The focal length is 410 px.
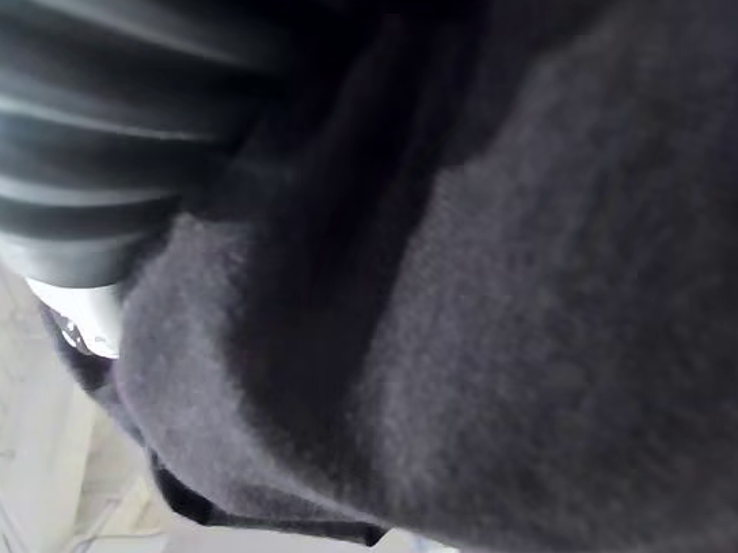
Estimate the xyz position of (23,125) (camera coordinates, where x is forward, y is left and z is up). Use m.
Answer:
(0.044, 0.037, 0.016)

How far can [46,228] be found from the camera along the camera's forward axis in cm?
5.3

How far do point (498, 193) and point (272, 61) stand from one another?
0.098 ft

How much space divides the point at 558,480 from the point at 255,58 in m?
0.069

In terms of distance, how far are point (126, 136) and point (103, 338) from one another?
4.6 cm

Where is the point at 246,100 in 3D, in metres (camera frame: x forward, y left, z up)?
(0.050, 0.015, 0.021)

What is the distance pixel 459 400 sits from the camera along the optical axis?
1.78 inches

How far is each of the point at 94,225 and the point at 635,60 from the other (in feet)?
0.252

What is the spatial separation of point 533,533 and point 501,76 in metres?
0.052

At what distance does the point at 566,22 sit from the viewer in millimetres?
45

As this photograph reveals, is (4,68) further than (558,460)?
No

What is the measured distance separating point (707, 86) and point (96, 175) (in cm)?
7.8

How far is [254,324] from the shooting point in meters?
0.053

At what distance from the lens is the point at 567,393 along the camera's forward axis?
4.2 centimetres

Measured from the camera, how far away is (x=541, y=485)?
4.4 cm

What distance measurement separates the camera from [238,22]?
42 mm

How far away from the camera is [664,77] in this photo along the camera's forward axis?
5.6 centimetres

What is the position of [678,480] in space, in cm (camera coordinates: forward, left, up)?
(4.0, -3.1, -2.0)

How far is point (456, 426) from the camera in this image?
0.145ft
